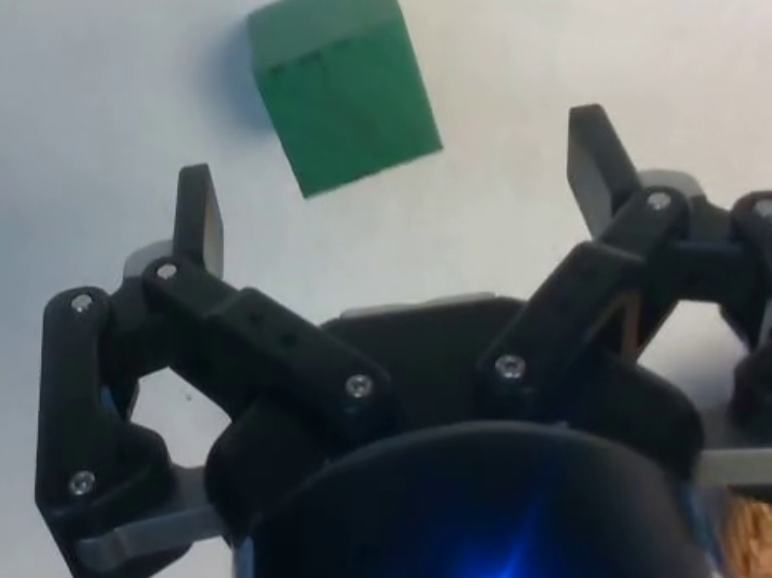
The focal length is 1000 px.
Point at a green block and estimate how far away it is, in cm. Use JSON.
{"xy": [348, 78], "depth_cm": 30.1}
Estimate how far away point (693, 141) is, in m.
0.388
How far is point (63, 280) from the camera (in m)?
0.415
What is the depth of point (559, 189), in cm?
39.7
